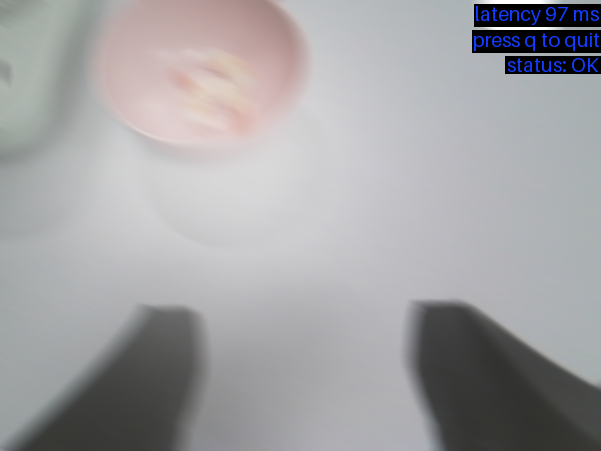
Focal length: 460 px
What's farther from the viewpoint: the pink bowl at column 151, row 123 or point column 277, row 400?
the pink bowl at column 151, row 123
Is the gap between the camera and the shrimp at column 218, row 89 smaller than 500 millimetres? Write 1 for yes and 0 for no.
1
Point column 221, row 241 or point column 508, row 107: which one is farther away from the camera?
point column 508, row 107
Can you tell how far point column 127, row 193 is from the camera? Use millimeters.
~324 millimetres
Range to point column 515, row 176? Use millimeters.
~347 millimetres
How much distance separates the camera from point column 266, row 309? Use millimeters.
~298 millimetres
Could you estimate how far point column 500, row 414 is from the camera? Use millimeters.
~81 millimetres
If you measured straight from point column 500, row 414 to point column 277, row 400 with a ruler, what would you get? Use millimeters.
~215 millimetres
